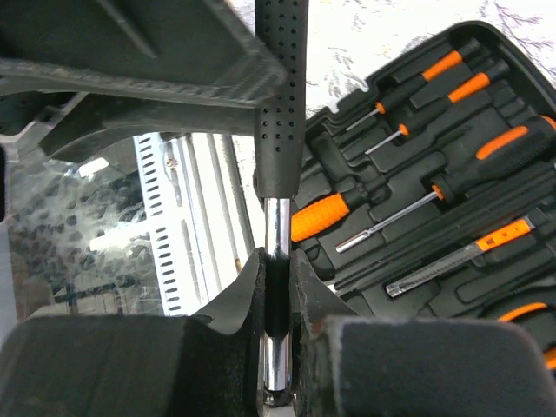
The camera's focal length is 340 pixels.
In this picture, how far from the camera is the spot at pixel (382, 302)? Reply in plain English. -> From where the picture was taken, the spot at pixel (382, 302) is about 29.7 cm away.
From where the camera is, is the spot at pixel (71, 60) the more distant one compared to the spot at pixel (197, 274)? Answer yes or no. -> No.
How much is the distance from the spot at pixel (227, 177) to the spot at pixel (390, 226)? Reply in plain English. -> The vector from the spot at pixel (227, 177) to the spot at pixel (390, 226) has a length of 19.1 cm.
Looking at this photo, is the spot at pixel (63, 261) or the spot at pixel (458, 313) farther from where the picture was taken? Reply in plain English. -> Depth comparison of the spot at pixel (63, 261) and the spot at pixel (458, 313): the farther is the spot at pixel (63, 261).
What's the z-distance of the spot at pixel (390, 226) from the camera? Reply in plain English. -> Seen from the camera, the spot at pixel (390, 226) lies at a depth of 30.2 cm.
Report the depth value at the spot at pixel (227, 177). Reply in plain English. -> The image puts the spot at pixel (227, 177) at a depth of 39.4 cm.
